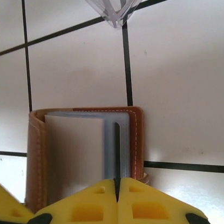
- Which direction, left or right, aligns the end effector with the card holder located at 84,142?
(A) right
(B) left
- (B) left
